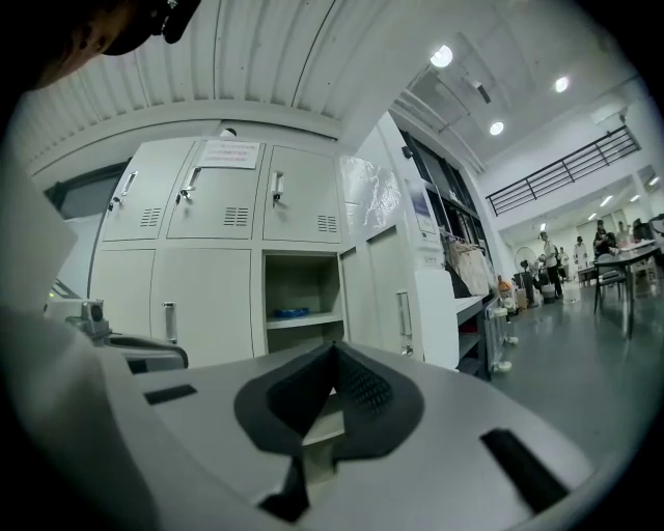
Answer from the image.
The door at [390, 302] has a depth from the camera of 0.34 m.
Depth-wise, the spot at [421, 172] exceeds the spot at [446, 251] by 0.95 m.
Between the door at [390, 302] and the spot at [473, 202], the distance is 5.51 m.
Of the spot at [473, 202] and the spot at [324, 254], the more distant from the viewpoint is the spot at [473, 202].
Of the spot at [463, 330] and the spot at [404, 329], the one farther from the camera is the spot at [463, 330].
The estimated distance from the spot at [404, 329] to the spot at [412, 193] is 1.79 m.
